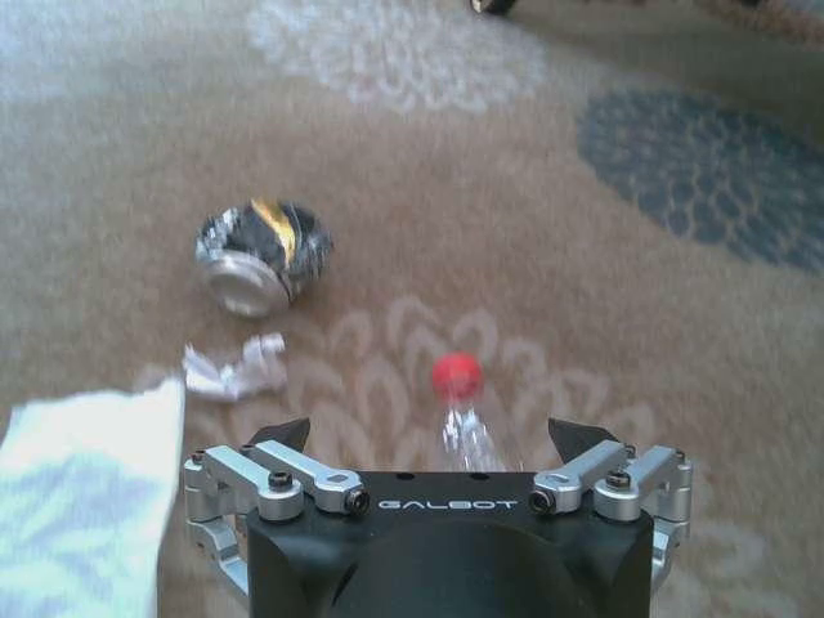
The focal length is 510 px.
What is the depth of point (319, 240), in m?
0.38
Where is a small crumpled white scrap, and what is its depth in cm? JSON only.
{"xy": [237, 370], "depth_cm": 33.8}
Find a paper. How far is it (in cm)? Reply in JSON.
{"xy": [83, 497], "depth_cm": 26.7}
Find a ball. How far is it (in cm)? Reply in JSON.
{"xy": [260, 252], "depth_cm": 36.0}
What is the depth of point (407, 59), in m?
0.69
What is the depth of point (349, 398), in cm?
34.5
